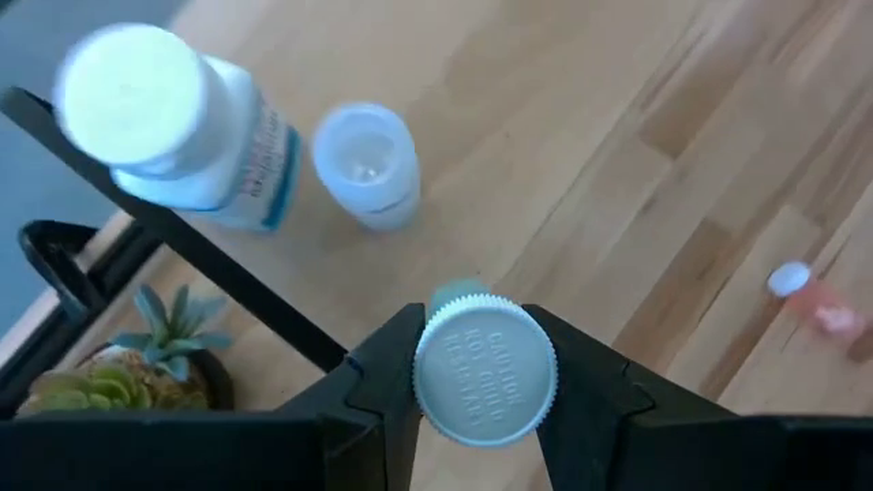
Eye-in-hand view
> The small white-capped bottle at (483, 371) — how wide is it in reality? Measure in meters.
Approximately 0.027 meters.
